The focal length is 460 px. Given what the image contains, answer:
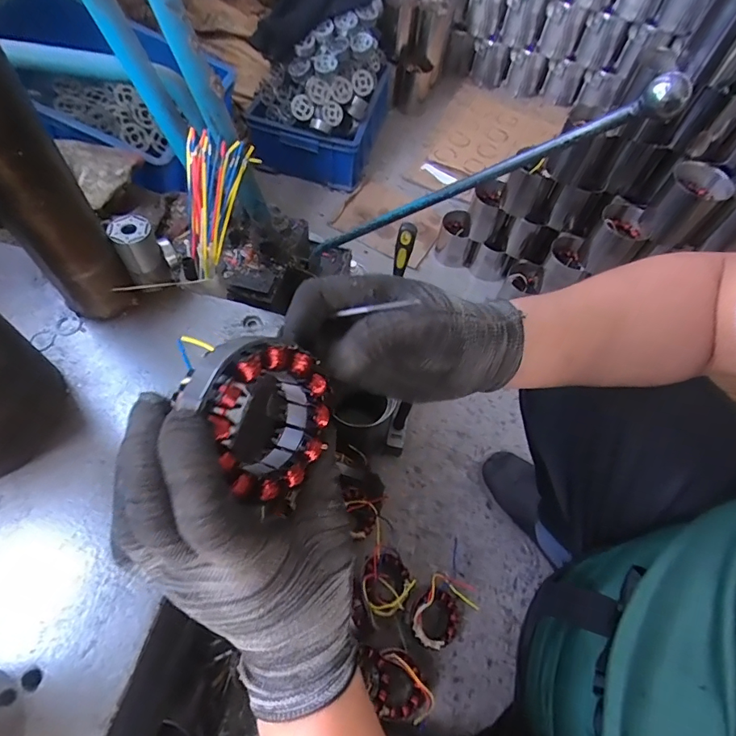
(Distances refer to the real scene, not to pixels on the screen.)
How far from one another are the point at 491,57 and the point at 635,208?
1.033m

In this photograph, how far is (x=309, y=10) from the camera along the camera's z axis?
1.009 m

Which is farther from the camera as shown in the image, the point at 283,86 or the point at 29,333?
the point at 283,86

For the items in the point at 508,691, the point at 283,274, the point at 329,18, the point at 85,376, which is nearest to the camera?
the point at 85,376

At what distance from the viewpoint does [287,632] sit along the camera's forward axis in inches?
9.31

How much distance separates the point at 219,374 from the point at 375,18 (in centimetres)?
119.8

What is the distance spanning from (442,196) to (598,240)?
0.521 m

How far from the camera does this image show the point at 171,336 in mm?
460

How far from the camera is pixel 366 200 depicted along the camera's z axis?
1.225 metres

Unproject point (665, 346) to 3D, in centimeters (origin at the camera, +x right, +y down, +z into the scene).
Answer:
(24.8, -1.8, 38.2)

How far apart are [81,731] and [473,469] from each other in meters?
0.684

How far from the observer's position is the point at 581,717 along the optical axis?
0.331 meters

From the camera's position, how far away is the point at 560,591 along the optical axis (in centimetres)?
38.2

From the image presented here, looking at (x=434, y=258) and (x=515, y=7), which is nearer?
(x=434, y=258)

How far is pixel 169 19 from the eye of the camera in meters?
0.384

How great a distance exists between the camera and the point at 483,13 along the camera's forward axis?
1.471 metres

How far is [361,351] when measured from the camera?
26.6cm

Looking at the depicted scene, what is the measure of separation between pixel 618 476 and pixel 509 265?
0.686m

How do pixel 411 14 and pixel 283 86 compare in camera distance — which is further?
pixel 411 14

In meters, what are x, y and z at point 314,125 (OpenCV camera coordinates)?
(-0.129, -0.582, 1.102)

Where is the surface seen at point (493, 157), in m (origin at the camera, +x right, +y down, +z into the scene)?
(0.372, -0.622, 1.358)

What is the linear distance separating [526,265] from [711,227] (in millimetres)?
337

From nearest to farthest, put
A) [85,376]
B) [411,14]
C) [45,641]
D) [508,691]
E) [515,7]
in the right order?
[45,641], [85,376], [508,691], [411,14], [515,7]
